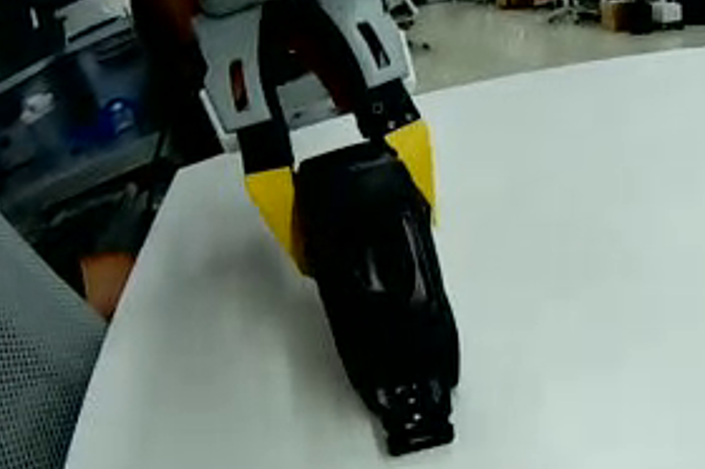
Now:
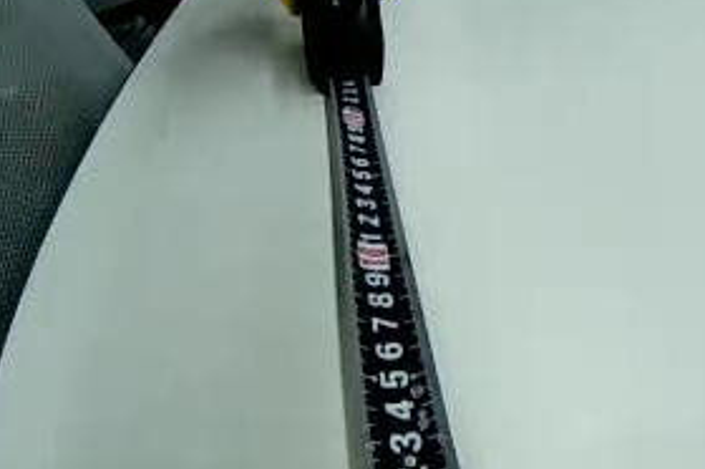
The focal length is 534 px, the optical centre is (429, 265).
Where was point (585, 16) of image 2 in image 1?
[680, 197]
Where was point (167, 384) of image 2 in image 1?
out of view
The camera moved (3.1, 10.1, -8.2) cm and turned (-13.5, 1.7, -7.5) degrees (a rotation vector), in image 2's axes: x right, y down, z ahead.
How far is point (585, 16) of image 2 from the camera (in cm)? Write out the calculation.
Same point in image 1: (680, 197)
Lens distortion: too large to triangulate
Depth by eye ~ 36.3 cm
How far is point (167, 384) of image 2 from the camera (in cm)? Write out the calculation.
Same point in image 1: out of view, so can't triangulate
Depth by eye ~ 16.0 cm
